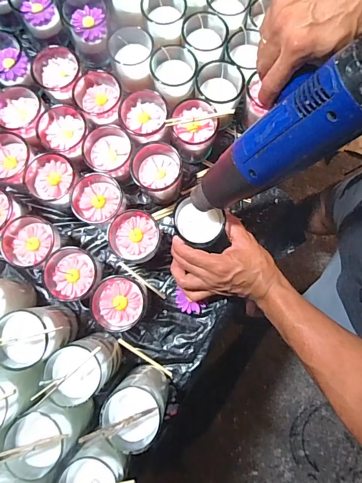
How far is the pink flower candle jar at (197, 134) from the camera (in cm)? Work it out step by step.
Endpoints: (193, 98), (193, 163)
Real size ≈ 10.2 cm
Size in the image = 163 - 98 = 65 px
Focal length ≈ 340 px
Distance = focal length * real size / size in the image = 340 * 10.2 / 65 = 53.4 cm
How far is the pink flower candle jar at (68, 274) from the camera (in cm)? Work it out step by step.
Endpoints: (43, 274), (101, 274)
Real size ≈ 8.6 cm
Size in the image = 101 - 43 = 58 px
Distance = focal length * real size / size in the image = 340 * 8.6 / 58 = 50.4 cm
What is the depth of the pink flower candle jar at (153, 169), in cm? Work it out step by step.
Endpoints: (157, 142), (157, 203)
Real size ≈ 9.4 cm
Size in the image = 203 - 142 = 61 px
Distance = focal length * real size / size in the image = 340 * 9.4 / 61 = 52.4 cm
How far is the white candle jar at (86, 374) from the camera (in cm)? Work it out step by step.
Endpoints: (42, 391), (121, 348)
Real size ≈ 11.4 cm
Size in the image = sqrt((121 - 42)^2 + (391 - 348)^2) = 90 px
Distance = focal length * real size / size in the image = 340 * 11.4 / 90 = 43.1 cm
